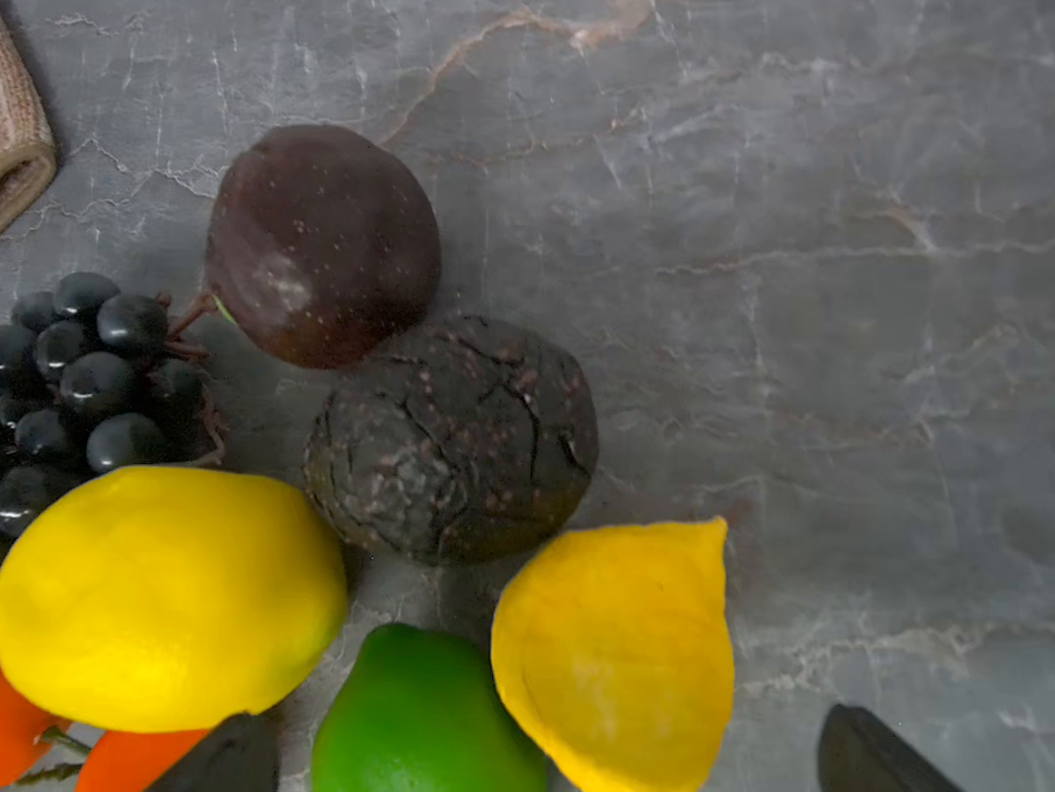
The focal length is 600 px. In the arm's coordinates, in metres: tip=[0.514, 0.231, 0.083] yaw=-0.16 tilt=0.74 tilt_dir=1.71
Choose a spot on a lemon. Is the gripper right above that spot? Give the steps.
Lemon: pixel (168, 608)
Spot straight below the gripper: (567, 704)
Offset right in the image ≈ -0.087 m
Offset up in the image ≈ 0.015 m
Image right, in the arm's axes = (cos(yaw), sin(yaw)) = (cos(-0.16), sin(-0.16)) = (0.987, -0.159)
Image up, in the arm's axes = (-sin(yaw), cos(yaw)) = (0.159, 0.987)
Move = offset right × image right + offset up × image up = -0.087 × (0.987, -0.159) + 0.015 × (0.159, 0.987) = (-0.083, 0.029) m
Target = tip + move = (0.514, 0.231) + (-0.083, 0.029) = (0.431, 0.260) m
Distance to move = √((-0.083)² + 0.029²) = 0.088 m
Lined up (within 0.02 m)? 0.088 ≥ 0.02, so no
